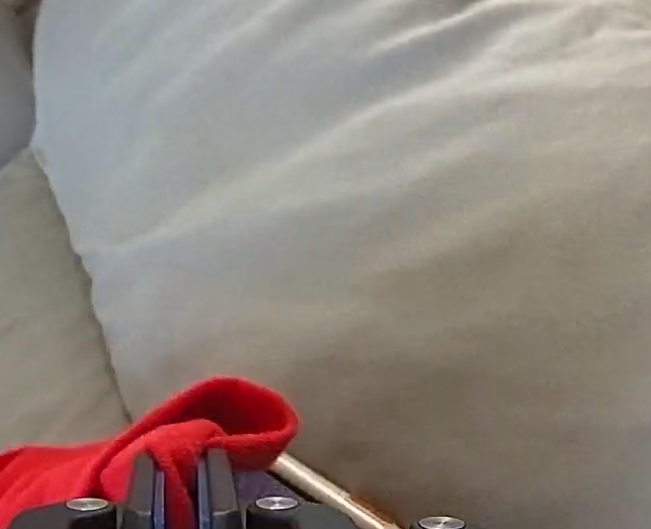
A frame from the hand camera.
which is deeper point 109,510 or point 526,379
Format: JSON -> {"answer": "point 526,379"}
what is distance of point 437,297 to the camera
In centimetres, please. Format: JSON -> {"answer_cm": 23.7}
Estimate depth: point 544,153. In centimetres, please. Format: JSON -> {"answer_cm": 23.5}
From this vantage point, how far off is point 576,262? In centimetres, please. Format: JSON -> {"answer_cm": 21.3}
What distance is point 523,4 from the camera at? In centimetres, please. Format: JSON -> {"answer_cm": 28.5}
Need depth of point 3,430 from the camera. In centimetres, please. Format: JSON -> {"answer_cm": 37.5}
